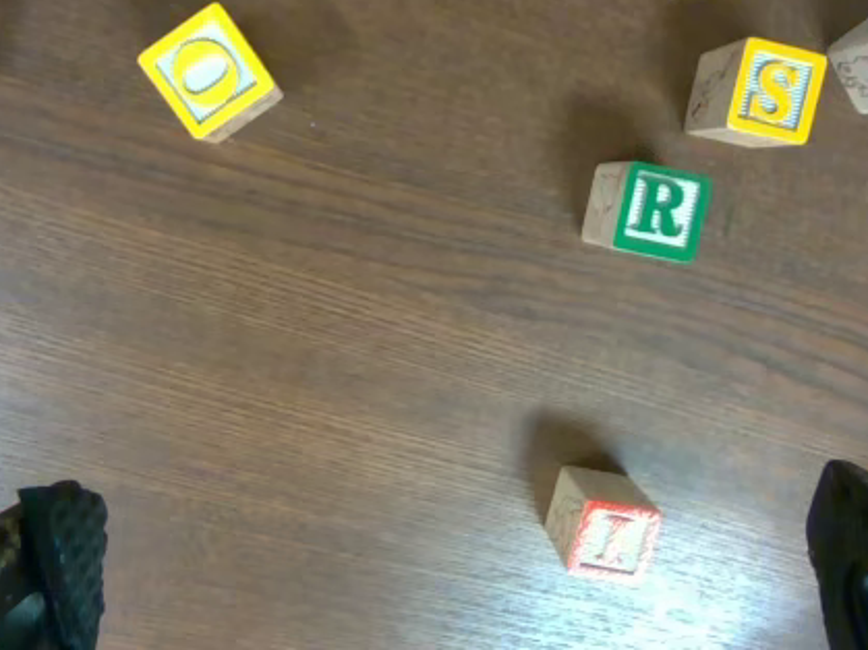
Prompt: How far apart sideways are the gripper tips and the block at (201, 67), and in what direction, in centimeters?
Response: 7.1 centimeters to the left.

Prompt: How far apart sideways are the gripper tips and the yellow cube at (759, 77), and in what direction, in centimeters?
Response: 10.9 centimeters to the right.

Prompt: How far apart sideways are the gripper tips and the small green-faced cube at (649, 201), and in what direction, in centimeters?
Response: 7.2 centimeters to the right.

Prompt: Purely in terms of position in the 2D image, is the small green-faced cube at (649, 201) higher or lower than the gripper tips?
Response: Higher.

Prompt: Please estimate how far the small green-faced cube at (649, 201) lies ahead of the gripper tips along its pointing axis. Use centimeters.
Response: 14.4 centimeters.

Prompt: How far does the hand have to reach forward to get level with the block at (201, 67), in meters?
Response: 0.140 meters.

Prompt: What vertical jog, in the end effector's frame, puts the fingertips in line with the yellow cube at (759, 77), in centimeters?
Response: 3.4 centimeters up.

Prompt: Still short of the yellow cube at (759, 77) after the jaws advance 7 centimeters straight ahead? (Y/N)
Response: Y.

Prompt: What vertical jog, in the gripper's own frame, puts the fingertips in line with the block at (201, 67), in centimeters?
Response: 4.0 centimeters up.

